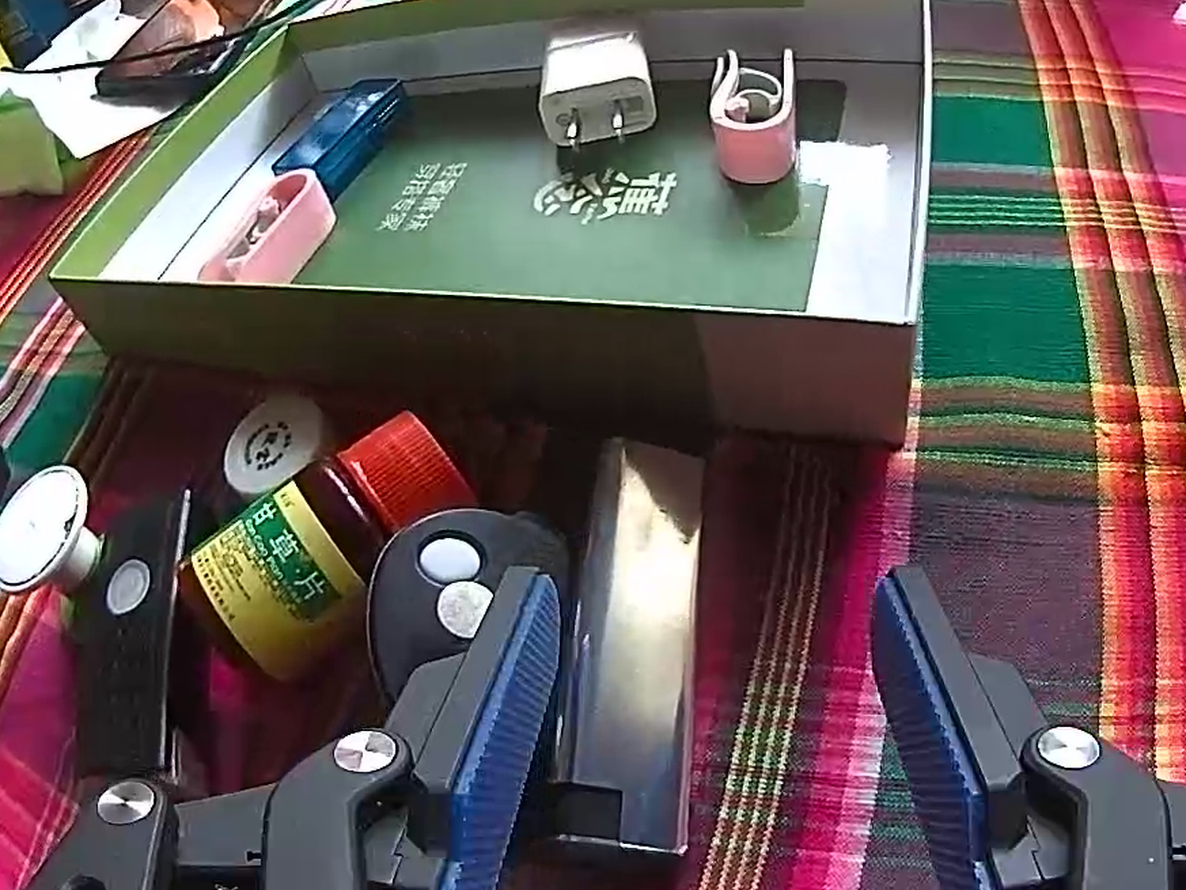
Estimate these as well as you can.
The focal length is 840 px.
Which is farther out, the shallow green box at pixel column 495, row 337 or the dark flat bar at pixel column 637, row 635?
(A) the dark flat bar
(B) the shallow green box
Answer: B
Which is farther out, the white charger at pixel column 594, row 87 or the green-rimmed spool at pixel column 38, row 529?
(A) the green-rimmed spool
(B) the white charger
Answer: B
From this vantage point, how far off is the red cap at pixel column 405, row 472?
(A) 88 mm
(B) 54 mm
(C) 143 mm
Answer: C
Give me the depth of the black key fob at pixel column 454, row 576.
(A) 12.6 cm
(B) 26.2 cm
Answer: A
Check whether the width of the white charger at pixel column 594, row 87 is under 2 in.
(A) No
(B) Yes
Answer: B
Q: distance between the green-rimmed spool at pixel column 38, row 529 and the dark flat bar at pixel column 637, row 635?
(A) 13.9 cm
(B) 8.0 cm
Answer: A
